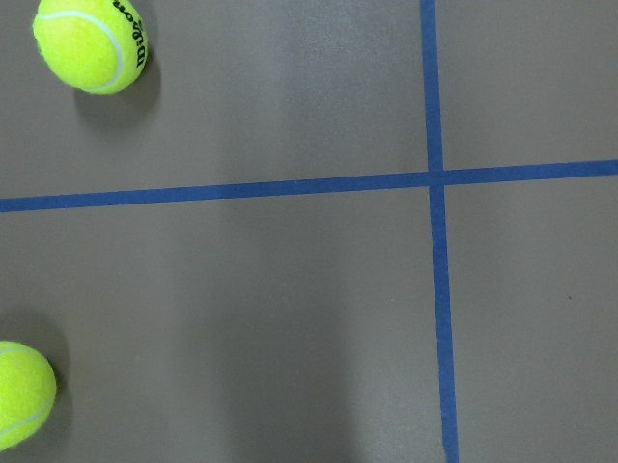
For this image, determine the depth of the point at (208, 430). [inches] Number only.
12.6
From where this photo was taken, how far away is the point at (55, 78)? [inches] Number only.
13.2
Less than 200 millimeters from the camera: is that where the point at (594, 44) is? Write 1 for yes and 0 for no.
0
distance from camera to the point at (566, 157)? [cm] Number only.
29.8
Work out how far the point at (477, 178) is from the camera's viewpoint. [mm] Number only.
304
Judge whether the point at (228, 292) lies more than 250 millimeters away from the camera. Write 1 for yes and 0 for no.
1
